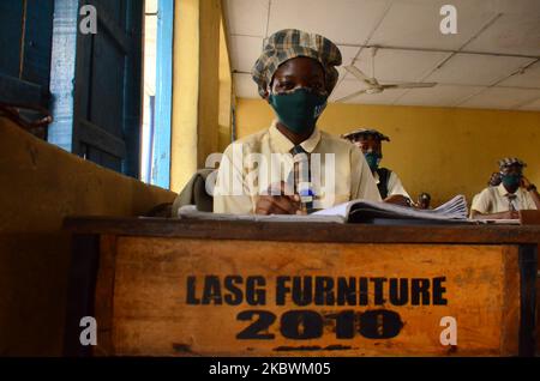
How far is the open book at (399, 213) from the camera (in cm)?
63.3
